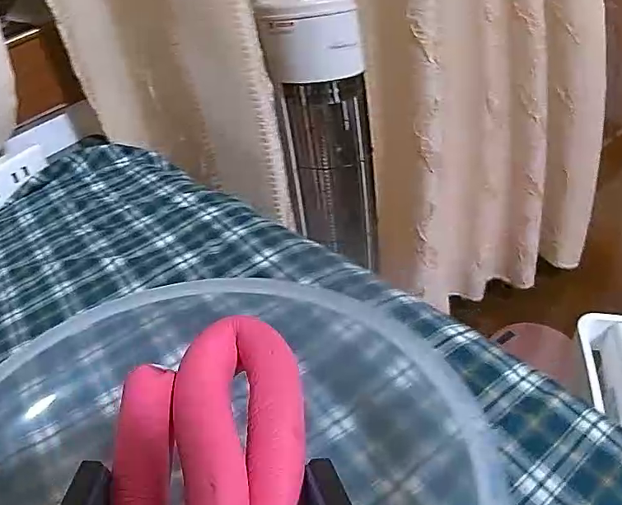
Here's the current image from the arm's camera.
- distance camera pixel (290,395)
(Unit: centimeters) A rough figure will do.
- ~12 cm.
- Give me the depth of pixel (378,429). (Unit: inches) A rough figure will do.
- ~8 in.
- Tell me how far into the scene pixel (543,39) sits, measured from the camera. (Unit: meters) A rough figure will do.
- ~0.94 m.
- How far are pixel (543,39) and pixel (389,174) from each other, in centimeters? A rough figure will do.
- ~49 cm.
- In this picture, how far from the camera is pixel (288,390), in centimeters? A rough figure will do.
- ~12 cm.
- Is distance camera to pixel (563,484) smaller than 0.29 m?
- Yes.
